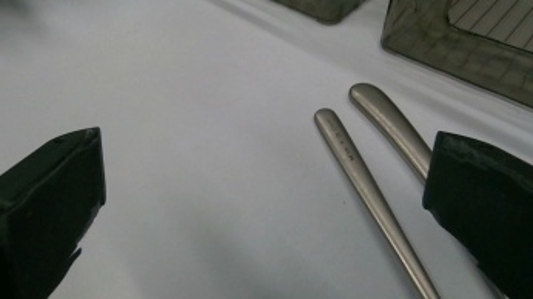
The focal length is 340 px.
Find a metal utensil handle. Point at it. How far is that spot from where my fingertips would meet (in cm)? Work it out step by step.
Where the fingertips would meet: at (255, 133), depth ≈ 11.2 cm
Metal utensil handle: at (372, 100), depth ≈ 18.8 cm
Ahead = object depth - fingertip depth = 18.8 - 11.2 = 7.6 cm
Right of the fingertips ≈ 7.1 cm
Down from the fingertips ≈ -1.4 cm
Total distance = sqrt(ahead^2 + right^2 + down^2) = sqrt(7.6^2 + 7.1^2 + (-1.4)^2) = 10.5 cm
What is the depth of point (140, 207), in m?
0.17
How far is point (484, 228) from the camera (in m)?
0.07
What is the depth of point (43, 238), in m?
0.06
